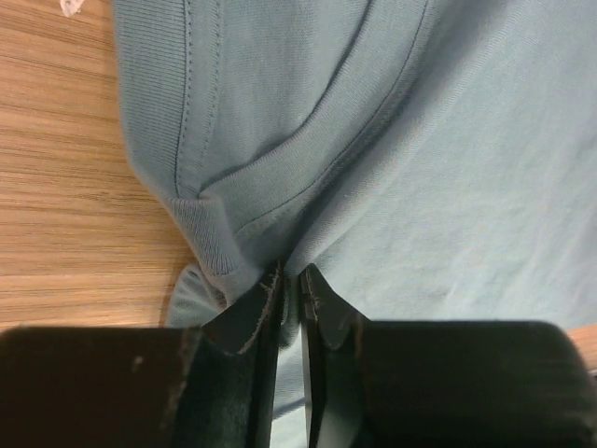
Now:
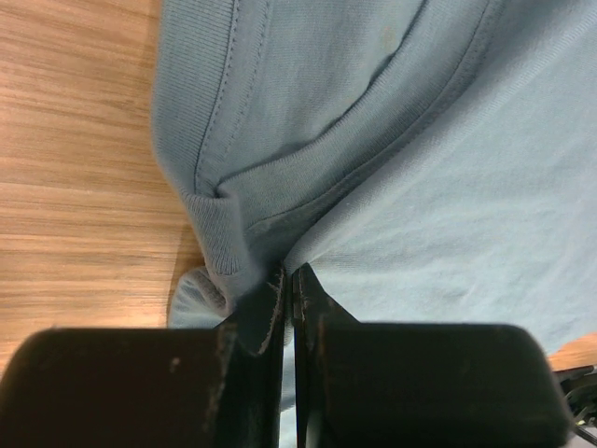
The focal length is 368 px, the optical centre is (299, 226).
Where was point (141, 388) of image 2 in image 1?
on the gripper
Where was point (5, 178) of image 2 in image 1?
out of view
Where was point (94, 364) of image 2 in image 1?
on the gripper
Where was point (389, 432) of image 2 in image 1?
on the gripper
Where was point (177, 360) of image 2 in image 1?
on the gripper
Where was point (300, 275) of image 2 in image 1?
on the gripper
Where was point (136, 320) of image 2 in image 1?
hidden
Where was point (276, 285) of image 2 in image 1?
on the gripper
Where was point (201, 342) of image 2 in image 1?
on the gripper
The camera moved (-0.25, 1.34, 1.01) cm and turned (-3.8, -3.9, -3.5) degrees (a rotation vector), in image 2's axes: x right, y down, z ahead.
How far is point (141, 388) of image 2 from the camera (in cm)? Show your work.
Match in image 1: it moves with the camera, so can't triangulate
Depth ≈ 3.0 cm
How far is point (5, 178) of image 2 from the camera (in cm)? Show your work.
Match in image 1: out of view, so can't triangulate
Depth ≈ 9.6 cm
